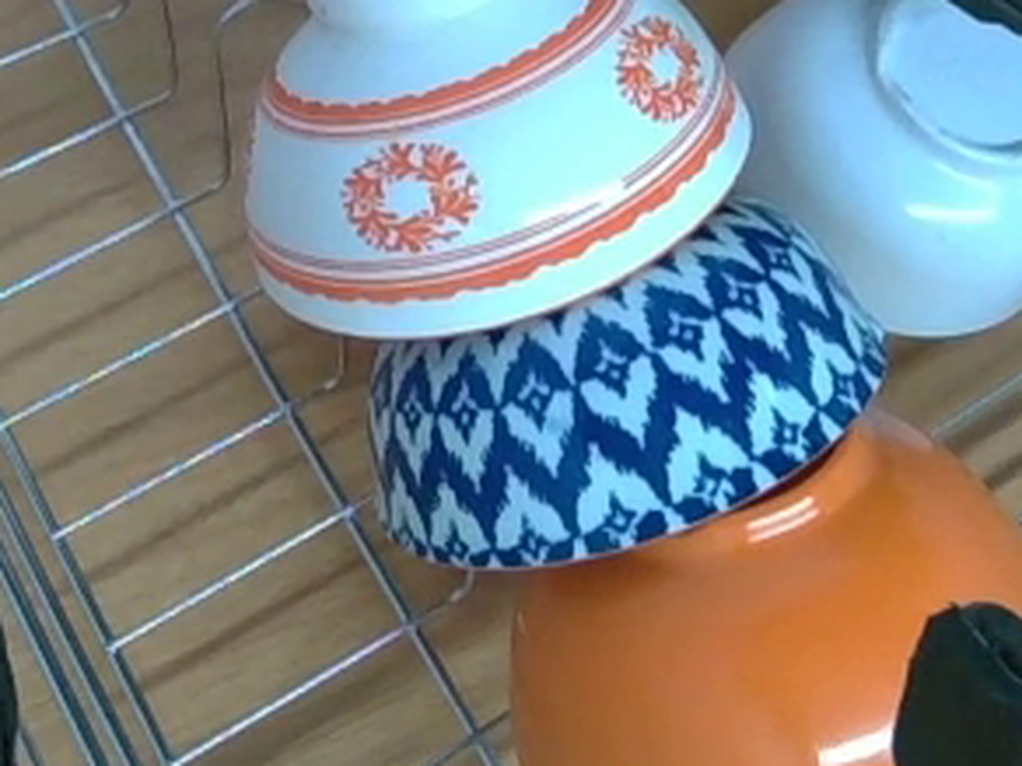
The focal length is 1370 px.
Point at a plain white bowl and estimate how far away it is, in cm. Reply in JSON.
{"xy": [929, 152], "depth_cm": 34.1}
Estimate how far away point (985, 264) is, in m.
0.350
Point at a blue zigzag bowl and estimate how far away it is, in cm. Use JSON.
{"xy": [631, 396], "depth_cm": 25.3}
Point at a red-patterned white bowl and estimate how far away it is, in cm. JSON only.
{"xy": [491, 117], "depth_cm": 25.7}
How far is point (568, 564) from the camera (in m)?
0.270
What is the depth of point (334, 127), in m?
0.267
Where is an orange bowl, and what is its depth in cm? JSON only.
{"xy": [771, 676], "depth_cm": 23.9}
